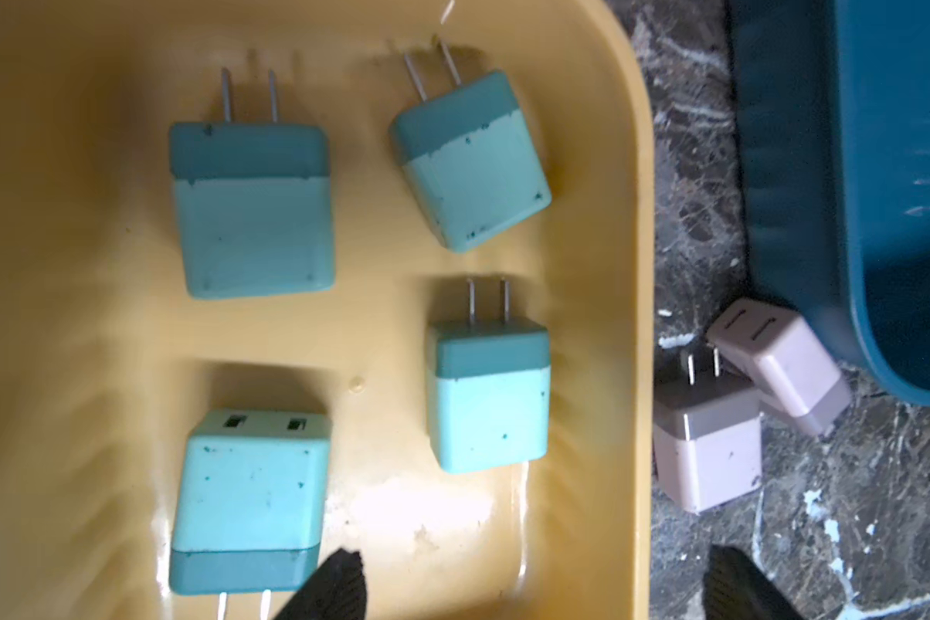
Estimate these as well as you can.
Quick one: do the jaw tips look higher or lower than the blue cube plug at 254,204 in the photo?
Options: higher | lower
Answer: lower
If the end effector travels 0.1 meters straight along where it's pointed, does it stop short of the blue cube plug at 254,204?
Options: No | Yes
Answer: No
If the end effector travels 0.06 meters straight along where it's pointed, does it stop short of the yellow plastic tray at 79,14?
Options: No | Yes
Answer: Yes
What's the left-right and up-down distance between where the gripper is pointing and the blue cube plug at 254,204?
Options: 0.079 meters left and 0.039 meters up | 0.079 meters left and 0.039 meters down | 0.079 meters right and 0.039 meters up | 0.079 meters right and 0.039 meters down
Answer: 0.079 meters left and 0.039 meters up
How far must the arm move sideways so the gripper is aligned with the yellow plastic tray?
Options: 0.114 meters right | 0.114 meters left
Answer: 0.114 meters left
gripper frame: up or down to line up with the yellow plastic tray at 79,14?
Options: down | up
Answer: up
